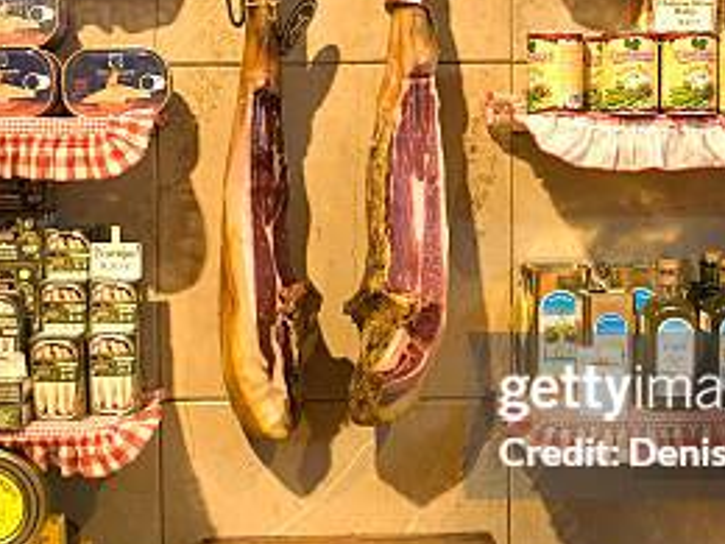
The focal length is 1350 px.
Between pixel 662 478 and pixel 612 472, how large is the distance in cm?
12

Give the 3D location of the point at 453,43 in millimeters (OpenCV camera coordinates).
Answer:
(185, -468, 2751)

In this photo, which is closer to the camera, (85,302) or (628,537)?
(85,302)

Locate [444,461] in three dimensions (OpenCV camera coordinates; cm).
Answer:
(17, 39, 283)

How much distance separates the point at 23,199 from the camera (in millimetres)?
2589

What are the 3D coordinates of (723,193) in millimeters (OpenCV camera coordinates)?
(747, -163, 2816)

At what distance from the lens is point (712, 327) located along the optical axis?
2.60 metres

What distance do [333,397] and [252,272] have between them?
0.44 m

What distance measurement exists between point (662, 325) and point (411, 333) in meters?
0.48

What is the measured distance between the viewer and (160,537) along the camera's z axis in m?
2.82

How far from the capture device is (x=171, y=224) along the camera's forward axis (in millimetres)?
2755

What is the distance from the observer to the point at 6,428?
2.38 metres

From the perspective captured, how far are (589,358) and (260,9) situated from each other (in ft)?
2.95

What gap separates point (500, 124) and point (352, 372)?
1.96 feet

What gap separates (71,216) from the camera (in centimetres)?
272

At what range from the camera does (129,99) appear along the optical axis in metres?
2.49

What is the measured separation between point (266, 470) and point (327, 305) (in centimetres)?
37

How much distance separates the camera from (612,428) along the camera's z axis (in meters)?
2.55

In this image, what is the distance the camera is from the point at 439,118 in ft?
8.75
